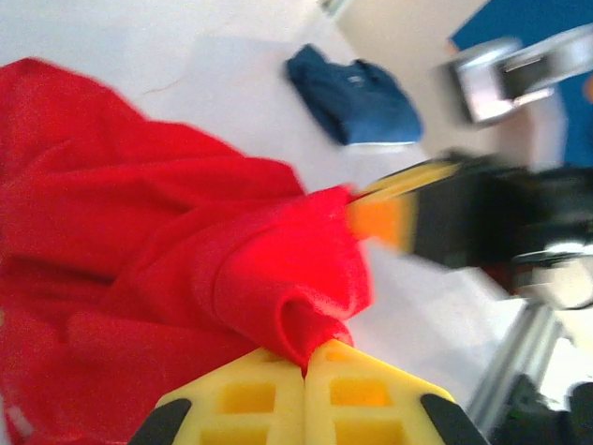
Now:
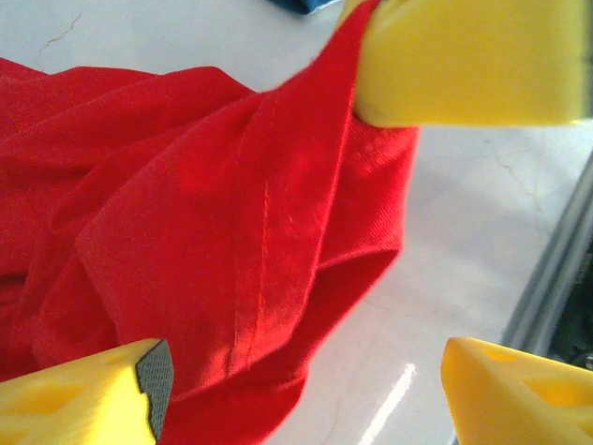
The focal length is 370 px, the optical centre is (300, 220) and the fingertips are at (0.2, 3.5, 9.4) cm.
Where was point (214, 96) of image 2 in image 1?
[283, 186]
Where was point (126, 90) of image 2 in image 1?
[224, 160]
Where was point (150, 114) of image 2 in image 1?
[237, 184]
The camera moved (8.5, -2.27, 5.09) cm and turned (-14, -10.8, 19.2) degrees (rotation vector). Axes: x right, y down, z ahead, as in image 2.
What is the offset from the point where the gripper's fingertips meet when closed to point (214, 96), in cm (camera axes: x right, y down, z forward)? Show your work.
Same point in image 1: (283, 186)
Lens distortion: small
With the camera's turn undone = (283, 186) rotated by (14, 10.8, -19.2) degrees = (326, 88)
Disparity in x = 326 - 214 = 112 px
Pixels from centre = 326 - 300 = 26 px
Depth = (focal length · move right - pixels from centre · move ahead) / disparity = (370 · 8.5 - 26 · 5.09) / 112 = (3145 - 132.34) / 112 = 3012.66 / 112 = 26.9 cm
Right of the camera = (x - centre x) · depth / focal length = (214 - 300) · 26.9 / 370 = -6.3 cm
Down from the camera = (y - centre y) · depth / focal length = (96 - 220) · 26.9 / 370 = -9.0 cm
Offset = (right, down, depth) - fingertips = (-6.3, -9.0, 26.9) - (0.2, 3.5, 9.4) = (-6.5, -12.5, 17.5) cm
Between the fingers? no
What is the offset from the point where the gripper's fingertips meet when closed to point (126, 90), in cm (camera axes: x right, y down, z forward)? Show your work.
Same point in image 1: (224, 160)
Lens distortion: small
With the camera's turn undone = (224, 160) rotated by (14, 10.8, -19.2) degrees = (260, 84)
Disparity in x = 260 - 126 = 134 px
Pixels from centre = 260 - 300 = -40 px
Depth = (focal length · move right - pixels from centre · move ahead) / disparity = (370 · 8.5 - (-40) · 5.09) / 134 = (3145 - (-203.6)) / 134 = 3348.6 / 134 = 25.0 cm
Right of the camera ≈ -11.8 cm
Down from the camera ≈ -8.9 cm
Offset = (right, down, depth) - fingertips = (-11.8, -8.9, 25.0) - (0.2, 3.5, 9.4) = (-12.0, -12.4, 15.6) cm
Between the fingers? no
